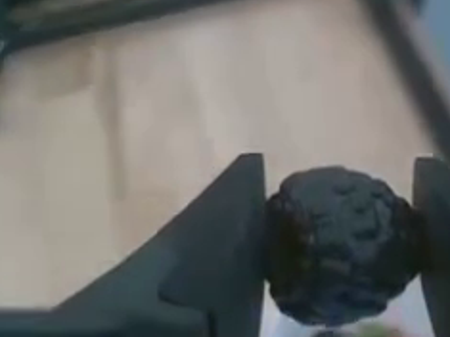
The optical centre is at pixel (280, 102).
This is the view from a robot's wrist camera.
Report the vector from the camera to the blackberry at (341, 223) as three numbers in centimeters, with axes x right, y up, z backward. [1.0, -1.9, -9.2]
